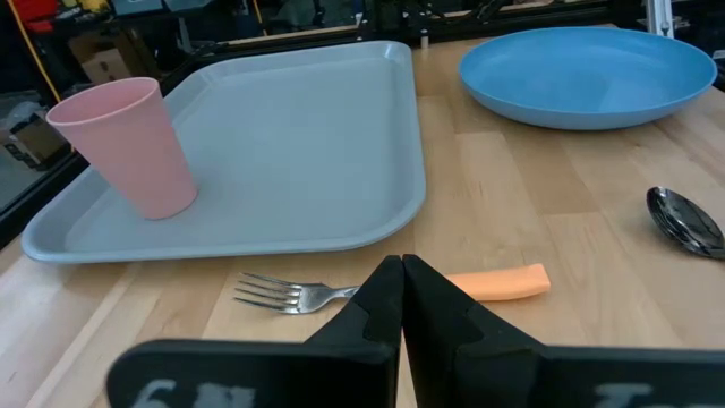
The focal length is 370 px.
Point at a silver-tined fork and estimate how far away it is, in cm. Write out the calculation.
Location: (290, 298)
Endpoints: (293, 313), (297, 283)
Apparent size = sqrt((297 - 293)^2 + (313 - 283)^2) = 30 px
Actual size ≈ 2.1 cm
Depth = focal length * actual size / apparent size = 370 * 2.1 / 30 = 25.9 cm
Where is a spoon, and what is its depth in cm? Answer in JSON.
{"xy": [683, 221], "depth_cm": 23.6}
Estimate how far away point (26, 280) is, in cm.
30.5
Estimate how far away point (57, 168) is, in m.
0.400
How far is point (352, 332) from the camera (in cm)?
6.3
